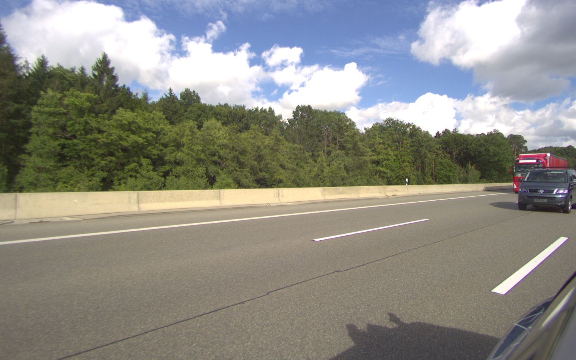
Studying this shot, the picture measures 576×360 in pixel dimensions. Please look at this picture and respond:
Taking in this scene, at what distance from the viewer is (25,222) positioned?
8.95 metres

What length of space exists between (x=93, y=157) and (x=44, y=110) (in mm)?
8098

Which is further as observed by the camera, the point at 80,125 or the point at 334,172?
the point at 334,172

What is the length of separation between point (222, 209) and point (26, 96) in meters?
38.4

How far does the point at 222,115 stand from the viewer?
6735 cm

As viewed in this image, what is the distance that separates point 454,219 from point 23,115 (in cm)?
3835

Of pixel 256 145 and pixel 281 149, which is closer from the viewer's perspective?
pixel 256 145

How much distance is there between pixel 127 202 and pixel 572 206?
867 inches

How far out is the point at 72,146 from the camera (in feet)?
131

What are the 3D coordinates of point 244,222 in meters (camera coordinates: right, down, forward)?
(-1.27, 1.39, 9.44)

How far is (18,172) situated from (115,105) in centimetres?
1788

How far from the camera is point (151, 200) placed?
11.8 metres

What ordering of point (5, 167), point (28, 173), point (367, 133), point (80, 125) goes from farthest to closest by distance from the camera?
point (367, 133) → point (80, 125) → point (5, 167) → point (28, 173)

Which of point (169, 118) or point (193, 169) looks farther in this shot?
point (169, 118)

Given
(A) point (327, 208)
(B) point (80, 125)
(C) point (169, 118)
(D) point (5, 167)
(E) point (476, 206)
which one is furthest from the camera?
(C) point (169, 118)

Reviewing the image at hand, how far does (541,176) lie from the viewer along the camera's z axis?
15.3 m

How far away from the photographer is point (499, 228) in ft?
28.5

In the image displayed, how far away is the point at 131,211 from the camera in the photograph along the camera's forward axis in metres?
10.9

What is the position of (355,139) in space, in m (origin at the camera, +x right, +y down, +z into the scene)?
(14.85, -7.36, 61.58)

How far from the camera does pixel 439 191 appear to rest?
27.5m

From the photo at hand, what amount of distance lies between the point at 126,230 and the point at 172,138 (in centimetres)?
3907

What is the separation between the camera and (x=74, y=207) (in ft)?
33.5

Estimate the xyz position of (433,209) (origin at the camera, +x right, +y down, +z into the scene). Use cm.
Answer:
(689, 145, 1375)
